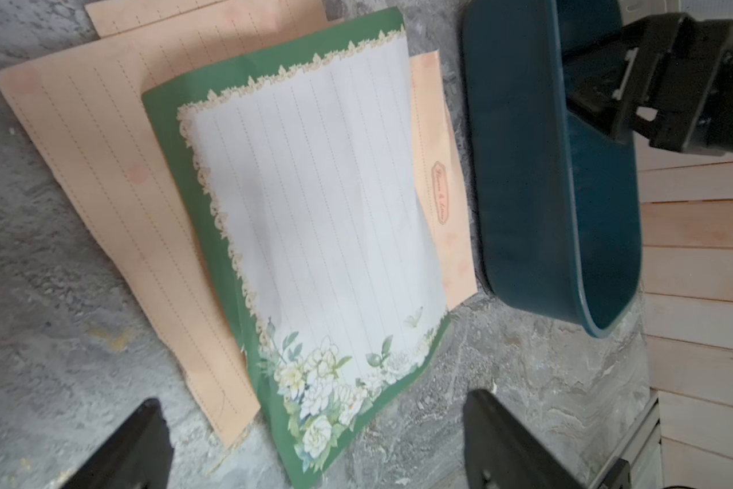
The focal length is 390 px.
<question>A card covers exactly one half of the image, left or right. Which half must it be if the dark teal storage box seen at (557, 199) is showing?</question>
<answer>Left.</answer>
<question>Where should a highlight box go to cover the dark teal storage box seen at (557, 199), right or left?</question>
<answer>Right.</answer>
